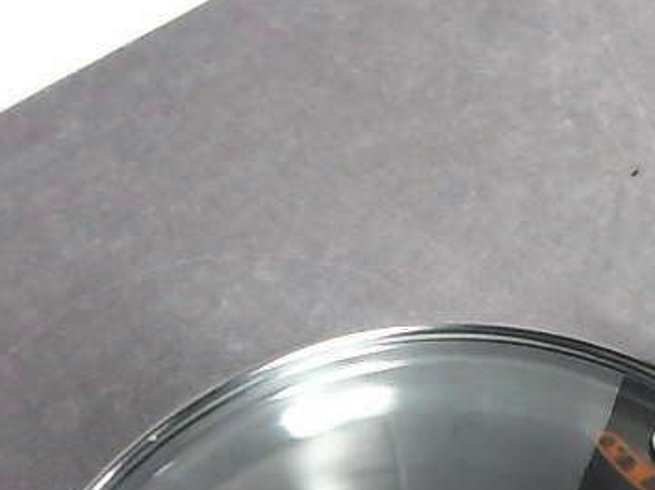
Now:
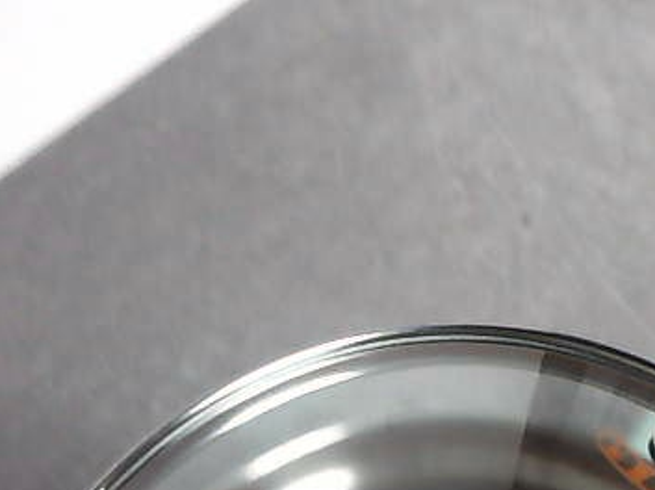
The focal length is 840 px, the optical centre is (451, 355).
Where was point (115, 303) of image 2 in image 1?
[202, 194]
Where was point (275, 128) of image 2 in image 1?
[390, 42]
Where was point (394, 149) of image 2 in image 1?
[508, 79]
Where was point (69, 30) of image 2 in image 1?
out of view
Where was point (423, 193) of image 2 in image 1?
[532, 129]
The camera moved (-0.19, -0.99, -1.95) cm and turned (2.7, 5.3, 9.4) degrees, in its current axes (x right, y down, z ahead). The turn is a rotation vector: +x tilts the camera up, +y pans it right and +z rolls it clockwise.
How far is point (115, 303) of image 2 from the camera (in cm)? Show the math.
In image 1: (202, 194)
Lens distortion: small
With the camera's turn undone = (202, 194) rotated by (-2.7, -5.3, -9.4) degrees = (97, 280)
Disparity in y = 280 - 303 = -23 px
Pixels from centre = 280 - 355 = -75 px
Depth = (focal length · move down - pixels from centre · move ahead) / disparity = (840 · (-0.99) - (-75) · (-1.95)) / (-23) = (-831.6 - 146.25) / (-23) = -977.85 / (-23) = 42.5 cm
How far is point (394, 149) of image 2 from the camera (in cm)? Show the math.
In image 1: (508, 79)
Lens distortion: small
With the camera's turn undone = (508, 79) rotated by (-2.7, -5.3, -9.4) degrees = (388, 123)
Disparity in y = 123 - 149 = -26 px
Pixels from centre = 123 - 355 = -232 px
Depth = (focal length · move down - pixels from centre · move ahead) / disparity = (840 · (-0.99) - (-232) · (-1.95)) / (-26) = (-831.6 - 452.4) / (-26) = -1284 / (-26) = 49.4 cm
